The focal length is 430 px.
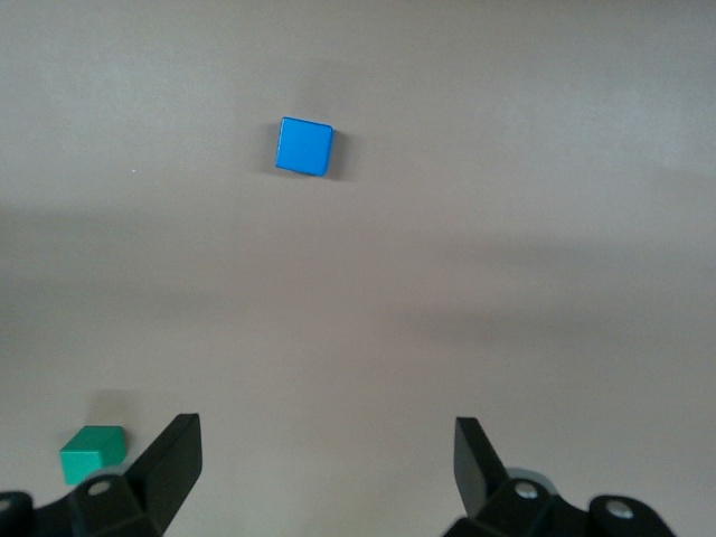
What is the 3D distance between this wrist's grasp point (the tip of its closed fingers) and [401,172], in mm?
360

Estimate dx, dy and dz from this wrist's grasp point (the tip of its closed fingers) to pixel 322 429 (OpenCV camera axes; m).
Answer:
(-0.039, 0.148, 0.400)

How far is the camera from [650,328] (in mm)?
533

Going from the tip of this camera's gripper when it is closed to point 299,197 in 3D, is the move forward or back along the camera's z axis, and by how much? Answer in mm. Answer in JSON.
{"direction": "forward", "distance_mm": 319}

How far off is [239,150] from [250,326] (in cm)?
20.5

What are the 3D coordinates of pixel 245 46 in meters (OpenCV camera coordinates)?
(-0.118, -0.229, 0.440)

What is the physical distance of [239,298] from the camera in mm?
513

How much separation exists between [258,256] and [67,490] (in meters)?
0.43

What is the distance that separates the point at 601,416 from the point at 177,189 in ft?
1.96

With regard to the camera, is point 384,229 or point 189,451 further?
point 384,229

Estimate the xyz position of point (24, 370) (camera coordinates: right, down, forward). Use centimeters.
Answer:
(-42.0, 12.5, 53.4)

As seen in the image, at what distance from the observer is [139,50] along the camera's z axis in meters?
0.44

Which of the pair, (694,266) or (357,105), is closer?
(357,105)

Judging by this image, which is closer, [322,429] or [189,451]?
[189,451]

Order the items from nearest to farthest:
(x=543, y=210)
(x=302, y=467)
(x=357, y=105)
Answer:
(x=357, y=105) → (x=543, y=210) → (x=302, y=467)

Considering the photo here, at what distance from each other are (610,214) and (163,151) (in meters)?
0.51

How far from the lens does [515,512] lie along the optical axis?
9.7 centimetres

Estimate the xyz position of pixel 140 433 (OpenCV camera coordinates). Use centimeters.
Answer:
(-28.8, 21.4, 56.1)

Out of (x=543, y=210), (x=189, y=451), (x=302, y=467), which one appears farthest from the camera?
(x=302, y=467)

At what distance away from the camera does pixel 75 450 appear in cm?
51.1

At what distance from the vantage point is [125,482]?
0.369ft

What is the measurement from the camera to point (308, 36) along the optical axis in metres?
0.44

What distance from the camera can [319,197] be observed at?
1.585 feet

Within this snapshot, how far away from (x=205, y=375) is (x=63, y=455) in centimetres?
18.6

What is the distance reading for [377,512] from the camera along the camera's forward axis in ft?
1.98

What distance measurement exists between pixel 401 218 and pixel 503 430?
315 millimetres

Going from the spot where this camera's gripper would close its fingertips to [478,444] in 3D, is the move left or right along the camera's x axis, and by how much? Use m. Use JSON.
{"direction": "right", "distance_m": 0.045}
